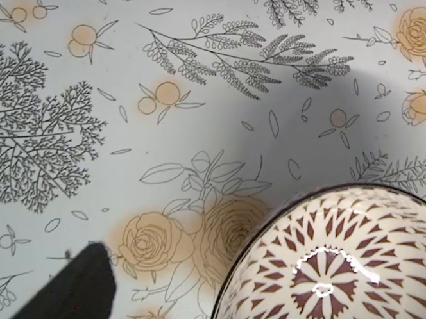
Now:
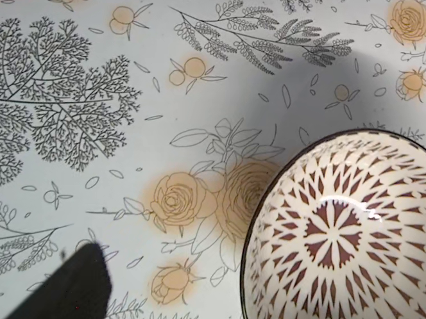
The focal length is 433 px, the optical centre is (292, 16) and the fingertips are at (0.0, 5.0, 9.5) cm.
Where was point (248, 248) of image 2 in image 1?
[221, 304]
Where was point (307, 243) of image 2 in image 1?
[294, 293]
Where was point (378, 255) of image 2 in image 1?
[376, 306]
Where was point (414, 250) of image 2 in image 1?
[416, 305]
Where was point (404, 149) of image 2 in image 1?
[405, 203]
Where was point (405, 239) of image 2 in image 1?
[407, 291]
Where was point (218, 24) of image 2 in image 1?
[194, 42]
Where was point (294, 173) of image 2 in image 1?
[278, 223]
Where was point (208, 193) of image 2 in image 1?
[184, 234]
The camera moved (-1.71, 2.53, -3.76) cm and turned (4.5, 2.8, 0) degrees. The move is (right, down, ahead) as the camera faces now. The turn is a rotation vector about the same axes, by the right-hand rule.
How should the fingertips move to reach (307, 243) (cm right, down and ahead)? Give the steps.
Same point in image 1: (294, 293)
Lens distortion: small
Corrected for the turn = (294, 293) rotated by (-4.5, -2.8, 0) degrees = (272, 344)
Disparity in y = 344 - 243 = 101 px
Pixels from centre = 344 - 16 = 328 px
Depth = (focal length * move down - pixels from centre * move ahead) / disparity = (433 * 2.53 - 328 * (-3.76)) / 101 = (1095.49 - (-1233.28)) / 101 = 2328.77 / 101 = 23.1 cm
Right of the camera ~ 0.8 cm
Down from the camera ~ 11.4 cm
From the fingertips = (right, down, depth) - fingertips = (0.8, 11.4, 23.1) - (0.0, 5.0, 9.5) = (0.8, 6.4, 13.6) cm
Is that point where the fingertips would close? no
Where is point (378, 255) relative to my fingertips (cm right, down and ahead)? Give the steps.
Same point in image 1: (376, 306)
Lens distortion: small
Corrected for the turn = (376, 306) rotated by (-4.5, -2.8, 0) degrees = (358, 355)
Disparity in y = 355 - 255 = 100 px
Pixels from centre = 355 - 16 = 339 px
Depth = (focal length * move down - pixels from centre * move ahead) / disparity = (433 * 2.53 - 339 * (-3.76)) / 100 = (1095.49 - (-1274.64)) / 100 = 2370.13 / 100 = 23.7 cm
Right of the camera ~ 4.7 cm
Down from the camera ~ 12.3 cm
From the fingertips = (right, down, depth) - fingertips = (4.7, 12.3, 23.7) - (0.0, 5.0, 9.5) = (4.7, 7.3, 14.2) cm
Is that point where the fingertips would close? no
